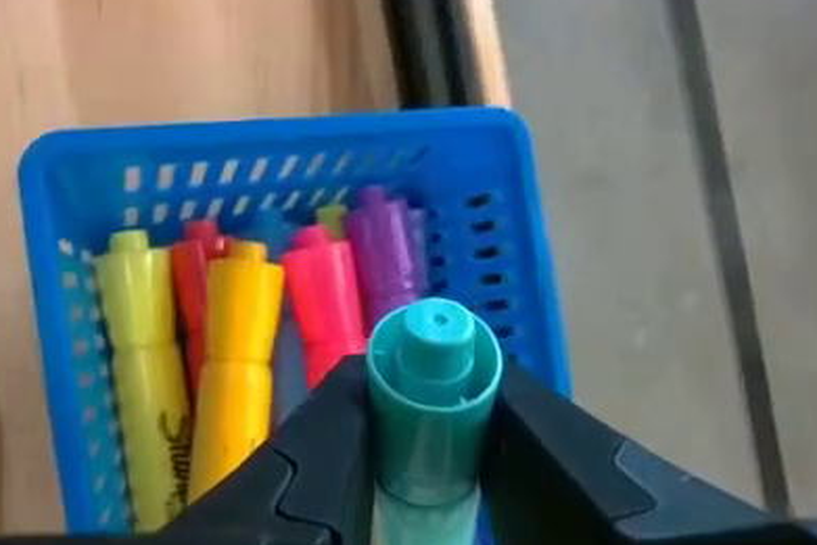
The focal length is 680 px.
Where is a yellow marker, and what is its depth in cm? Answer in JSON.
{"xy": [134, 266], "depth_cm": 15.3}
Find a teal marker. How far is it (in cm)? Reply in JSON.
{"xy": [437, 360], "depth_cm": 8.2}
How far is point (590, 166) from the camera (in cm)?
128.5
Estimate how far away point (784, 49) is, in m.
1.508
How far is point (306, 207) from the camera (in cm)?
17.2
